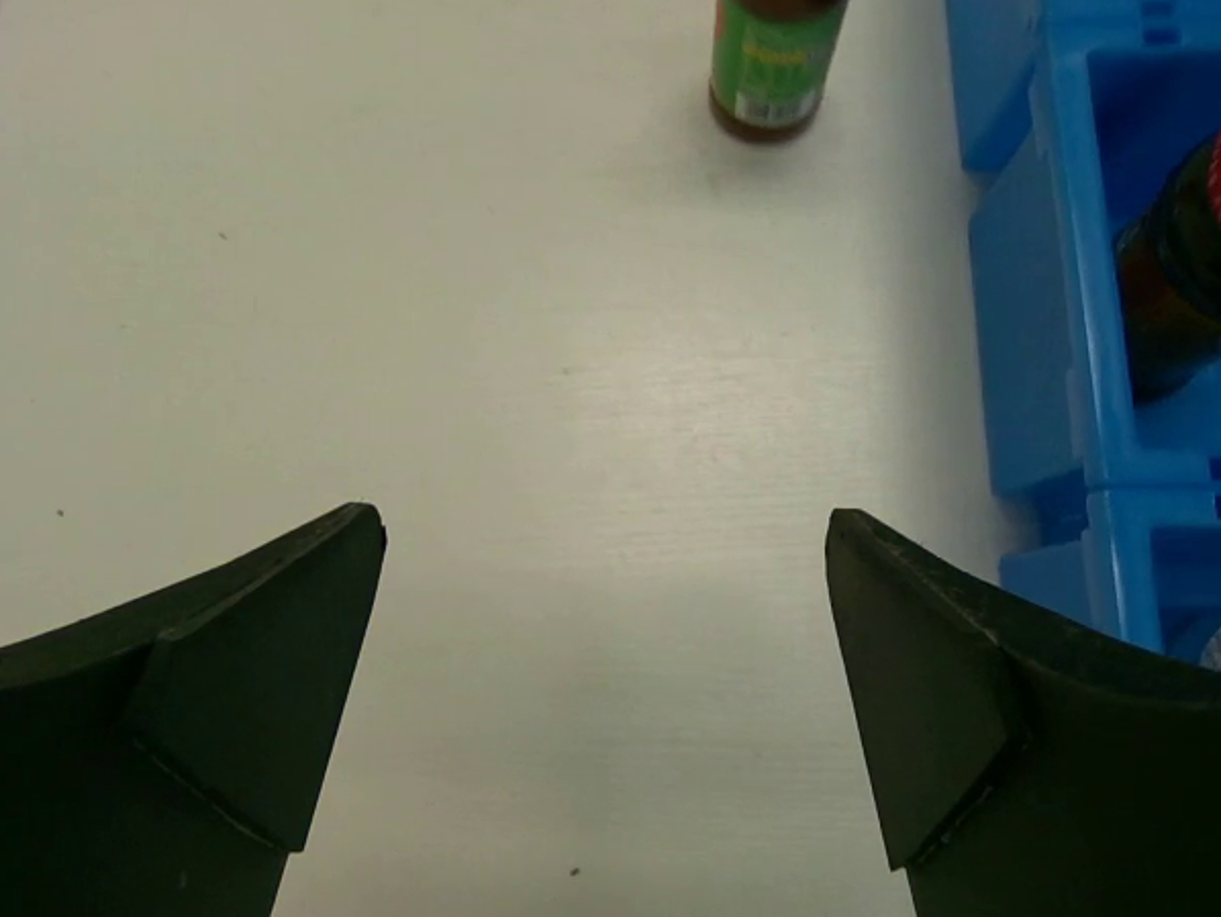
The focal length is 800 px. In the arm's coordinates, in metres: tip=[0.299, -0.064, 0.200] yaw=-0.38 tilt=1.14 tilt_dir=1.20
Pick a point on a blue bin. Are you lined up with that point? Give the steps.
Blue bin: pixel (1170, 13)
Going straight down, the gripper lands at: (628, 588)
Error right in the picture ≈ 0.179 m
Error up in the picture ≈ 0.176 m
Picture right, in the arm's axes = (cos(yaw), sin(yaw)) = (cos(-0.38), sin(-0.38)) = (0.929, -0.371)
Picture up, in the arm's axes = (-sin(yaw), cos(yaw)) = (0.371, 0.929)
Move = error right × picture right + error up × picture up = 0.179 × (0.929, -0.371) + 0.176 × (0.371, 0.929) = (0.232, 0.097) m
New position = tip + move = (0.299, -0.064) + (0.232, 0.097) = (0.531, 0.033) m
Length of the move = √(0.232² + 0.097²) = 0.251 m
Lined up (within 0.02 m)? 0.251 ≥ 0.02, so no
